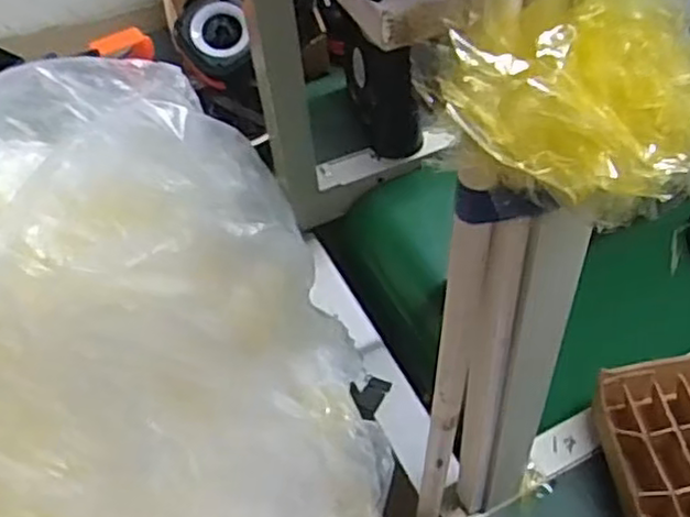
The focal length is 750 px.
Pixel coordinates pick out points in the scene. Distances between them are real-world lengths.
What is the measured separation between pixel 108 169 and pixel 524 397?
0.469 meters

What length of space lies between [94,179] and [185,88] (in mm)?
179

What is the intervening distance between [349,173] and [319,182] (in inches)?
1.76

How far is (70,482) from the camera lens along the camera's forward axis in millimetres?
588

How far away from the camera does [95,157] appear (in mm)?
775

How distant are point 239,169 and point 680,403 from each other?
501 mm

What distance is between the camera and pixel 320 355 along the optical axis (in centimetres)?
71.5

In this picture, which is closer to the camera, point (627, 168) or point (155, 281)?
point (627, 168)

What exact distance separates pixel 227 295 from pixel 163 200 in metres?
0.121

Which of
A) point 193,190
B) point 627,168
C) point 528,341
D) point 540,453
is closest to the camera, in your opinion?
point 627,168

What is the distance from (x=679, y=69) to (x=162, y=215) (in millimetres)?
588

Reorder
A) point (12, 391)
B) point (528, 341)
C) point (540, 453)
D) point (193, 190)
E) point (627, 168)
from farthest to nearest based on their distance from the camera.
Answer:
point (193, 190), point (540, 453), point (12, 391), point (528, 341), point (627, 168)

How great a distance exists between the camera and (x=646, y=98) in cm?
26.8

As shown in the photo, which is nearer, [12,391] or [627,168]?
[627,168]

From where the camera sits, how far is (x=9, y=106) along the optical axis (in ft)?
2.959

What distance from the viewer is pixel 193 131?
0.834 m

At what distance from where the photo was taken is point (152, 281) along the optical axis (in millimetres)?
739

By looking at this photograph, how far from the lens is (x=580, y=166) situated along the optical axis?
0.921 feet

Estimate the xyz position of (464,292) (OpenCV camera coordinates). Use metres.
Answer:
(0.069, 0.019, 0.429)

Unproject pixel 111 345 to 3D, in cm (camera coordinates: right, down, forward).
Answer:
(-18.2, 6.9, 62.8)

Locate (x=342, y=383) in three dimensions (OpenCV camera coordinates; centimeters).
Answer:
(-0.1, 11.8, 71.7)

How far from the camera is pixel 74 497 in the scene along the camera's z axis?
0.590m

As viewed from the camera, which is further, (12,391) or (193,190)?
(193,190)
